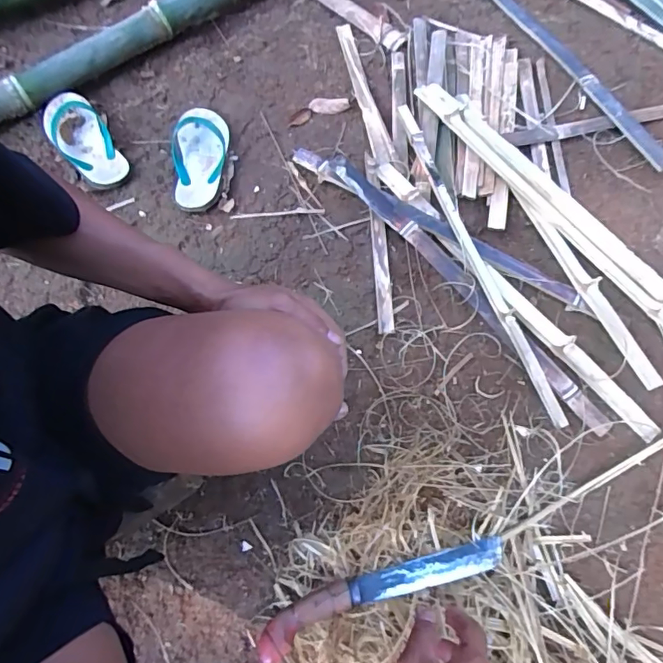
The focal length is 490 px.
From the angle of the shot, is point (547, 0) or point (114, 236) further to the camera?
point (547, 0)

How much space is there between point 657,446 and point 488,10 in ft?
3.276

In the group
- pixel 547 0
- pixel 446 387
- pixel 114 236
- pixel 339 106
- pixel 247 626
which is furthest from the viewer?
pixel 547 0

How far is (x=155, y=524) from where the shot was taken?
2.279 ft

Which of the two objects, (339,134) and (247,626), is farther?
(339,134)

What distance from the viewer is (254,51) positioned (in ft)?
3.550

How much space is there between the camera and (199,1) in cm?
102.6

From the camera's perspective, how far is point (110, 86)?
1.011 meters

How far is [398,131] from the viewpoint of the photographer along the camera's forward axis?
3.097ft

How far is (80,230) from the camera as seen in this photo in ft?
1.329

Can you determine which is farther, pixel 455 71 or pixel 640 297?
pixel 455 71

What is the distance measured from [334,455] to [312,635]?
229mm

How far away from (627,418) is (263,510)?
57.5 cm

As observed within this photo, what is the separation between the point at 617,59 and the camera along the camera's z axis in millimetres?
1030

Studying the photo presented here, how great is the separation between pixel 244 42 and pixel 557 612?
1222mm

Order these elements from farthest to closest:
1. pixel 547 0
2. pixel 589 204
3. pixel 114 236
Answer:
1. pixel 547 0
2. pixel 589 204
3. pixel 114 236

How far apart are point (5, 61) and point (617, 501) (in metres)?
1.428

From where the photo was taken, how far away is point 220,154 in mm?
933

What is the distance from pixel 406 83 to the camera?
100.5 centimetres

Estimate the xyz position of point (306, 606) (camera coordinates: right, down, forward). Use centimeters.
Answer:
(-3.2, 35.2, 62.3)

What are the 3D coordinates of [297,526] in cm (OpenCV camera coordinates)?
(-4.8, 28.1, 70.1)

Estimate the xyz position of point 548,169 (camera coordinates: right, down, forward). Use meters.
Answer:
(0.413, -0.309, 0.927)

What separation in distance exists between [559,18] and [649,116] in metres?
0.320
